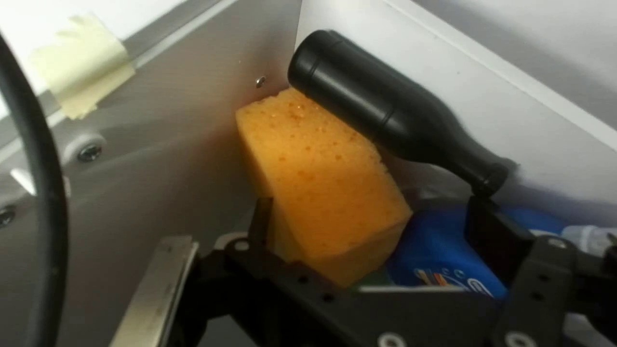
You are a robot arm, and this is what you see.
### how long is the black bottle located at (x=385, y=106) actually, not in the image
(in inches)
about 4.5 in

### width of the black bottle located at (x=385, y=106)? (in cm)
about 3.3 cm

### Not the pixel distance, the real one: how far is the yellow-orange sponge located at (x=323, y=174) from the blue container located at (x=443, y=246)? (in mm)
about 65 mm

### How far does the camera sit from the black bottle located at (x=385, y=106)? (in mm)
about 162 mm

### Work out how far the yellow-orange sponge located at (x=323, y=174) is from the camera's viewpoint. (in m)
about 0.170 m

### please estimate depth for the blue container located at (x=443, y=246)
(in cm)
about 16.5 cm

